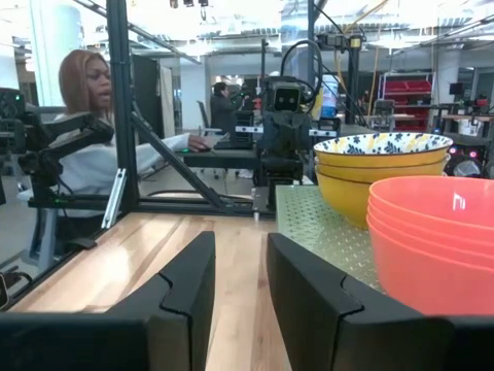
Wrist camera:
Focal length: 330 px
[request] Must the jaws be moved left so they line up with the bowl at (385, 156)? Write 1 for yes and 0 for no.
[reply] 0
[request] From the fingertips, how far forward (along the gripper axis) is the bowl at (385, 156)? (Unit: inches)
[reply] 6.6 inches
